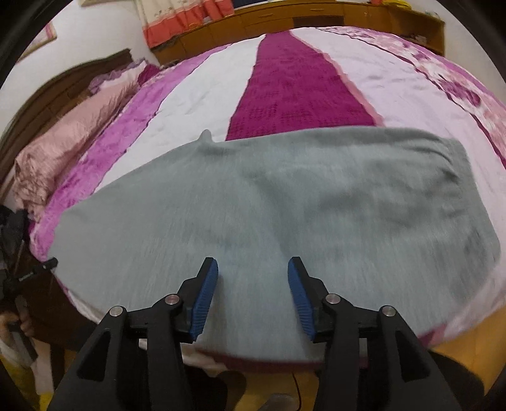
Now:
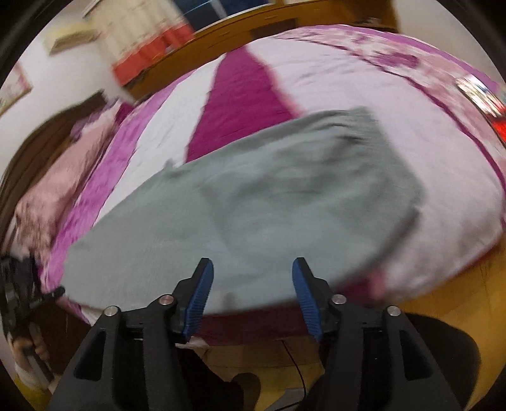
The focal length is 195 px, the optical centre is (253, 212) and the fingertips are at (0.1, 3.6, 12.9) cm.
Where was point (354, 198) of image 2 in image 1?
[443, 242]
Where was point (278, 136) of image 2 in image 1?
[366, 141]
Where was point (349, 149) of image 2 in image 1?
[446, 185]
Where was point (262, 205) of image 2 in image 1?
[346, 225]
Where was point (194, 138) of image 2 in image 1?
[238, 112]
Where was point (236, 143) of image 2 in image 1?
[310, 133]
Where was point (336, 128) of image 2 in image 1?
[437, 157]
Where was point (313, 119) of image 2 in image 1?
[409, 136]
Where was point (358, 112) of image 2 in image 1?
[453, 145]
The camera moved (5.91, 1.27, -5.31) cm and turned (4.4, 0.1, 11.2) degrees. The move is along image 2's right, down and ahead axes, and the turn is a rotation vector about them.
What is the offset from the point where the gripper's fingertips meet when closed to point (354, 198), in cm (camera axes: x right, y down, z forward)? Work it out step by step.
In image 1: (443, 242)
Lens distortion: too large to triangulate
Depth by eye ~ 14.4 cm
Right of the camera ~ 8.3 cm
Down from the camera ~ -1.1 cm
Offset = (right, down, depth) - fingertips = (8.3, -1.1, 14.4) - (0.1, 3.6, 12.9) = (8.2, -4.7, 1.5) cm
Between the fingers? no
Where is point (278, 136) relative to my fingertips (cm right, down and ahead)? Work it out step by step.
In image 1: (366, 141)
Lens distortion: too large to triangulate
Depth by eye ~ 20.1 cm
Right of the camera ~ 2.8 cm
Down from the camera ~ -8.4 cm
Offset = (right, down, depth) - fingertips = (2.8, -8.4, 20.1) - (0.1, 3.6, 12.9) = (2.7, -12.0, 7.2) cm
Between the fingers? no
